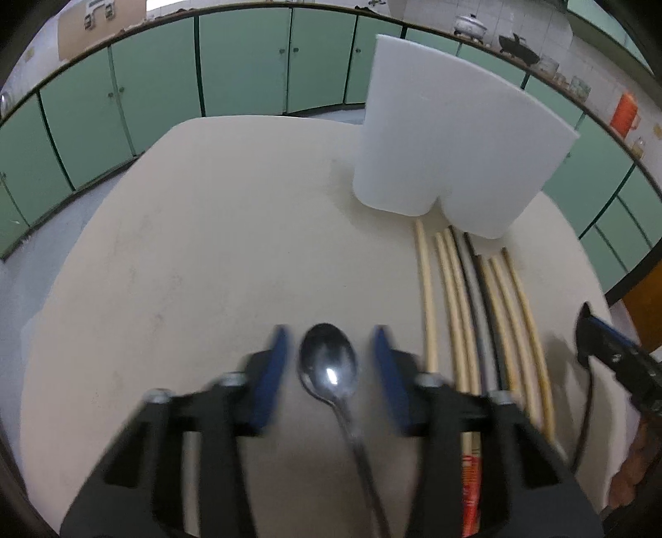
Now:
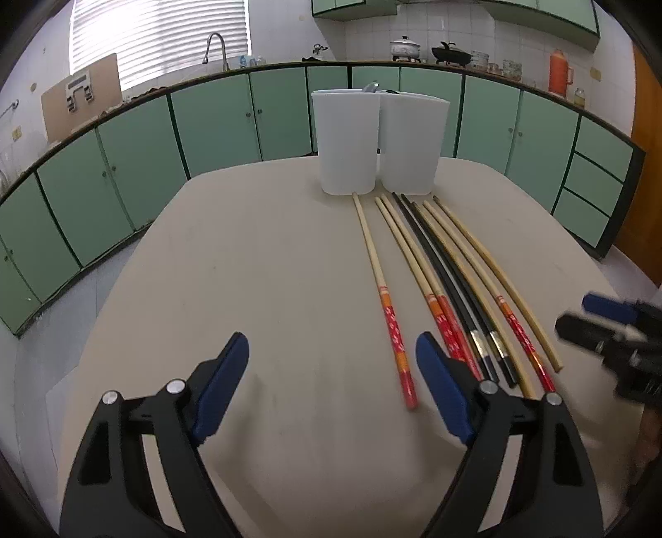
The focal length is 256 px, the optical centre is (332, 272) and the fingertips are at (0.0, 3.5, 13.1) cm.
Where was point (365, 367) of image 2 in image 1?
out of view
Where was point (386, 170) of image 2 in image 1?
[453, 189]
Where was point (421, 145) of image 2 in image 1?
[517, 175]
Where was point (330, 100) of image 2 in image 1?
[403, 53]
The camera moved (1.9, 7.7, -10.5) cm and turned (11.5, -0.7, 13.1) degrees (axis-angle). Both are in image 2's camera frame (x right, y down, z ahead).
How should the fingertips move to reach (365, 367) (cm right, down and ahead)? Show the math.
Same point in image 1: out of view, so can't triangulate
Depth ≈ 13.7 cm
Right of the camera ≈ 1.9 cm
Down from the camera ≈ 5.4 cm
From the fingertips = (right, down, depth) − fingertips = (1.9, 5.4, 13.7) − (0.0, 3.5, 13.1) = (1.9, 1.9, 0.6) cm
Would closing now pinch that exact spot? no
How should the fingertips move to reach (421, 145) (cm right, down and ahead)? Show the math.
Same point in image 1: (517, 175)
Lens distortion: too large to triangulate
Depth ≈ 24.3 cm
Right of the camera ≈ 9.8 cm
Down from the camera ≈ -13.9 cm
From the fingertips = (right, down, depth) − fingertips = (9.8, -13.9, 24.3) − (0.0, 3.5, 13.1) = (9.8, -17.4, 11.2) cm
Would closing now pinch that exact spot? no
